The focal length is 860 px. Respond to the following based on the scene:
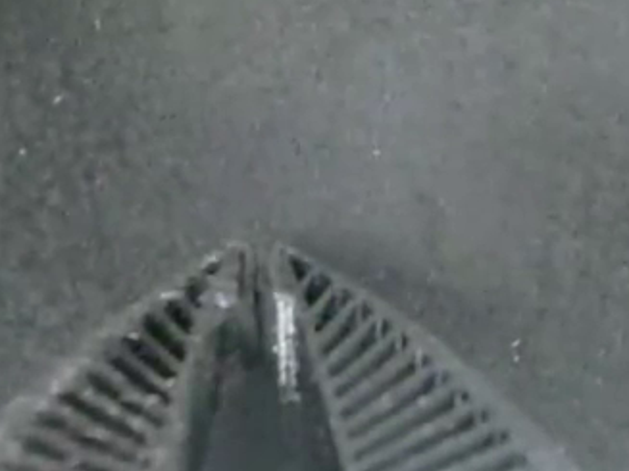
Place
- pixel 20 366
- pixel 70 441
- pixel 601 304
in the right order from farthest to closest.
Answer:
pixel 601 304
pixel 20 366
pixel 70 441

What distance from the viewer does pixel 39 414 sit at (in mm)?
96

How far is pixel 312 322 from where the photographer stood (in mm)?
118

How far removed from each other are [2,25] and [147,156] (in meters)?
0.032

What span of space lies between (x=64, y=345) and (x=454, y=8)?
0.095 meters

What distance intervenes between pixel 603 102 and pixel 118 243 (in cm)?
9.8

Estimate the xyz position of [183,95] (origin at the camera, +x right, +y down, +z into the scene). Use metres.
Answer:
(-0.023, -0.024, 0.150)

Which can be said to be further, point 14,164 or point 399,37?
point 399,37

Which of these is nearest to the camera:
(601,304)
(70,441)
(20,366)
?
(70,441)

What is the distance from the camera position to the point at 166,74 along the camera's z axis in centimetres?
15.0

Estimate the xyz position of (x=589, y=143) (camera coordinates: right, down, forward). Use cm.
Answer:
(5.4, -1.8, 16.9)

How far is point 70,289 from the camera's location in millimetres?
140

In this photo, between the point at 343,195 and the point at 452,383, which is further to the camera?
the point at 343,195

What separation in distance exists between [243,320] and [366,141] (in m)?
0.045

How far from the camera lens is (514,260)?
0.160 meters

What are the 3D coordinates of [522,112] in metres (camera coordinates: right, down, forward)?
(0.040, -0.024, 0.166)

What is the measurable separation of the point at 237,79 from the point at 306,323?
0.054m

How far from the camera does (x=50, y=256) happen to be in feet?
0.459

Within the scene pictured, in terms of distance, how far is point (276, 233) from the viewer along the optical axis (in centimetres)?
14.9

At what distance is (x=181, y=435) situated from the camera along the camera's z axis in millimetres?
99

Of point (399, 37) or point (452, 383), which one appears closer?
point (452, 383)

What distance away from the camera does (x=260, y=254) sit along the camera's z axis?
148 millimetres

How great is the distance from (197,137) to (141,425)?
6.4 cm
